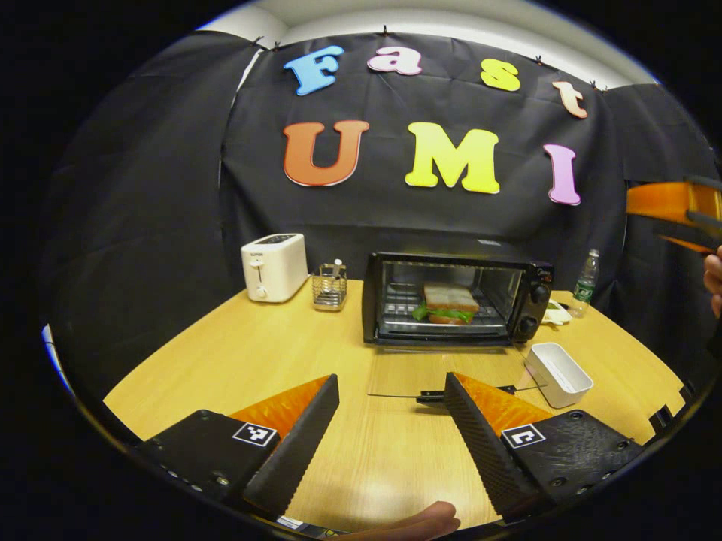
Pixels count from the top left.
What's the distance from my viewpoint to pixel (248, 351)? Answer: 37.4 centimetres.
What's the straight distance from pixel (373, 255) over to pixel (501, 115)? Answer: 85.3 centimetres.
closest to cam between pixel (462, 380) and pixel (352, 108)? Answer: Pixel (462, 380).
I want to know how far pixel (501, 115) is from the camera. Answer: 60.9 centimetres.
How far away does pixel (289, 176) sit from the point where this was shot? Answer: 75.2 centimetres.
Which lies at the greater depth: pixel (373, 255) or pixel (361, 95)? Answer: Pixel (361, 95).
